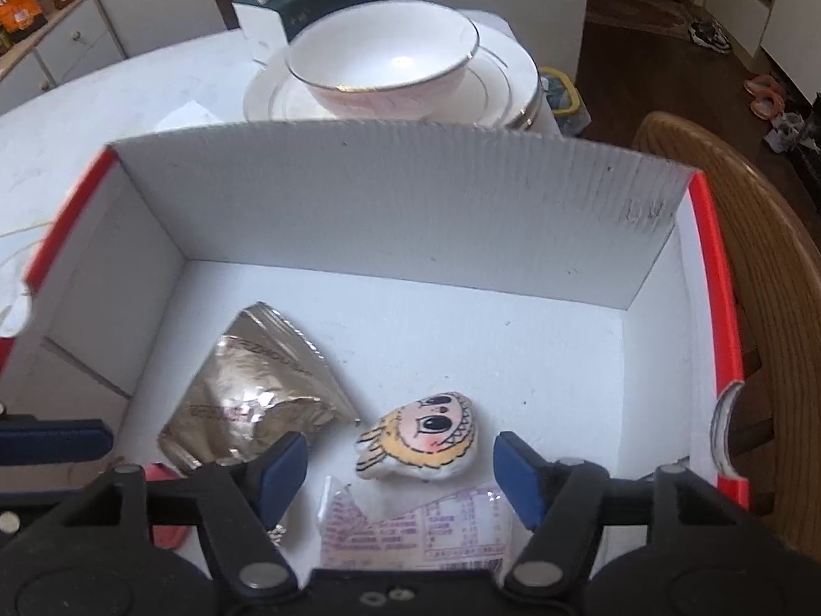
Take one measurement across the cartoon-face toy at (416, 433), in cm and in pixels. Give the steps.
Actual size ≈ 3.2 cm
Edges: (416, 401), (416, 477)
Size in the image = 477 − 401 = 76 px
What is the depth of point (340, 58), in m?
0.267
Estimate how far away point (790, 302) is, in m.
0.223
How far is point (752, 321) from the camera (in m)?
0.265
